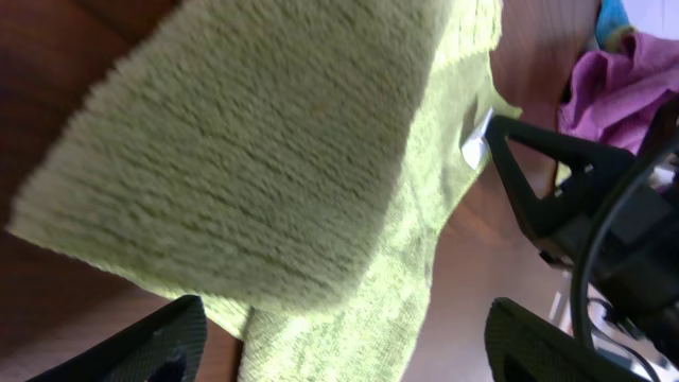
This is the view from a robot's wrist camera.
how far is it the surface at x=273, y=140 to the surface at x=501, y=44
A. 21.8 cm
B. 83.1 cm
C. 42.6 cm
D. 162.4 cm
A.
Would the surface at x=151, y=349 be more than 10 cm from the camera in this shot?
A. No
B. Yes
A.
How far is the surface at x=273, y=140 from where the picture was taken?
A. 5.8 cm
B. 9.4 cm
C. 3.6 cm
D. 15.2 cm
B.
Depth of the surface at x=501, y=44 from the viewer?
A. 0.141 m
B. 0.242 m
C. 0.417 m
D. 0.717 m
B.
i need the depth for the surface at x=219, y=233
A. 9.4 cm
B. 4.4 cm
A.
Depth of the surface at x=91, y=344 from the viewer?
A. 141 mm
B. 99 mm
B.
